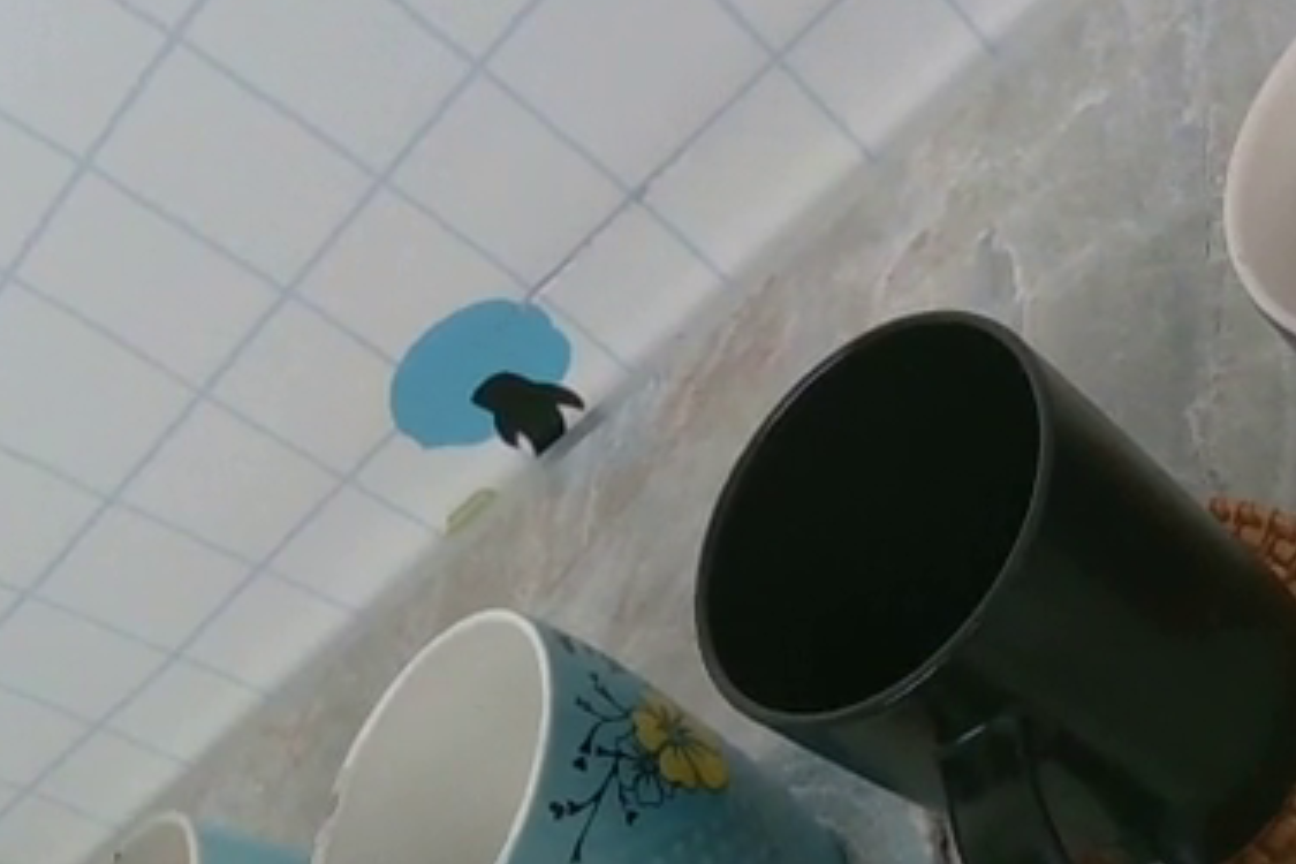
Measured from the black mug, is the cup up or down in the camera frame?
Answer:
down
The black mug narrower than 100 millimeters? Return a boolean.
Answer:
true
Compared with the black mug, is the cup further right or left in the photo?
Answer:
left
